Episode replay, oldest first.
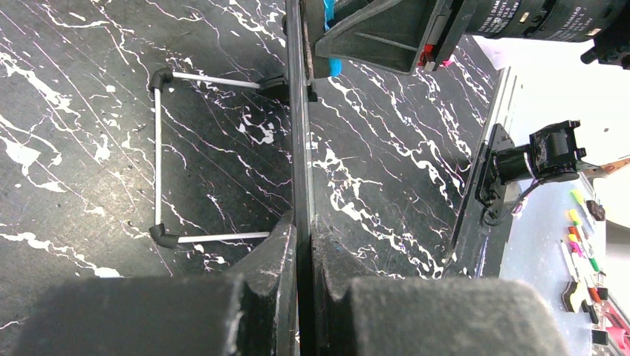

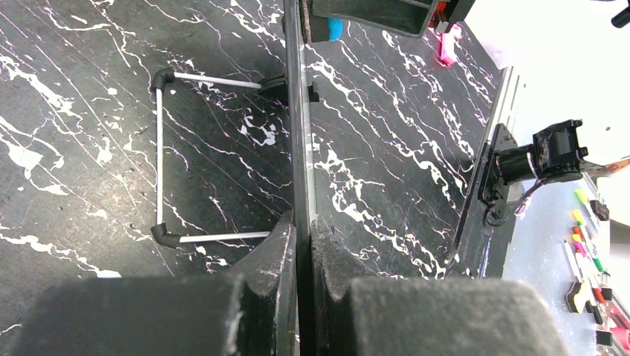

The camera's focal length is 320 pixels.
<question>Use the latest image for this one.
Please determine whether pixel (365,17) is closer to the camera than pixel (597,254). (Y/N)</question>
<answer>Y</answer>
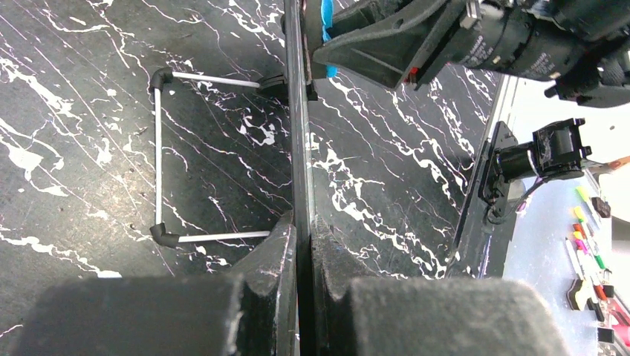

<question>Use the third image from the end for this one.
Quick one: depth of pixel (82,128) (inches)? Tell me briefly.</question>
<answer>Its depth is about 9.8 inches.</answer>
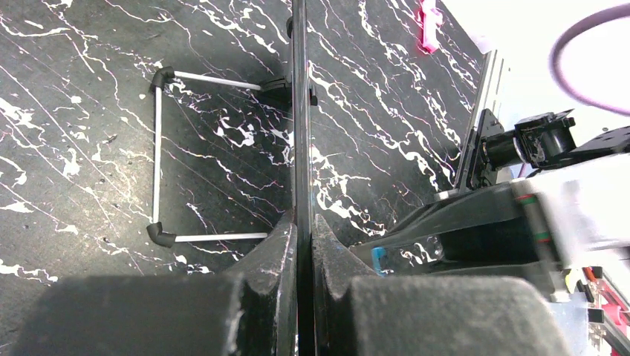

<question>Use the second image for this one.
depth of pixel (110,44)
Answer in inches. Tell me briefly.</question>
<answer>About 10.7 inches.</answer>
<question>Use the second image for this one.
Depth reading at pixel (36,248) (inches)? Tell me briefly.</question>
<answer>Approximately 8.6 inches.</answer>
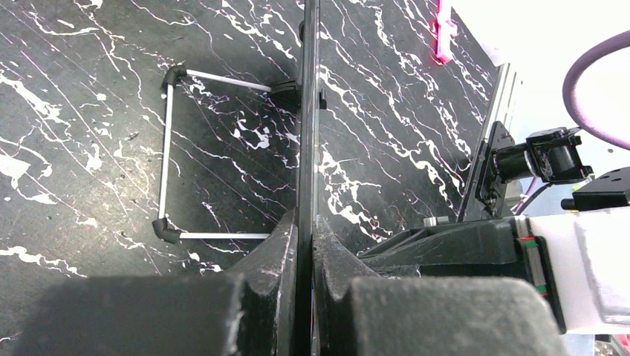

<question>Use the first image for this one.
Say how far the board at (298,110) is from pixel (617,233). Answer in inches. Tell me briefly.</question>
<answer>~49.7 inches</answer>
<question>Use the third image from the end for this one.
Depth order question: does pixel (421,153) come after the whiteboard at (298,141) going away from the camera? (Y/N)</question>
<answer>Y</answer>
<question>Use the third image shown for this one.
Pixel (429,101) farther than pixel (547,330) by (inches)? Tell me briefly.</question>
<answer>It's 19.3 inches deeper.</answer>
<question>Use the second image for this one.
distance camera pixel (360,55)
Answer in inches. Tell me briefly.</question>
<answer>Around 17.7 inches.</answer>
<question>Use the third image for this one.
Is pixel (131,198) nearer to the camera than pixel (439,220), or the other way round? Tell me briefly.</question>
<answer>Pixel (131,198) is nearer the lens.</answer>
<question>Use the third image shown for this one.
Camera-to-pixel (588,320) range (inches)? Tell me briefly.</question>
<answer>Looks like 26.8 inches.</answer>
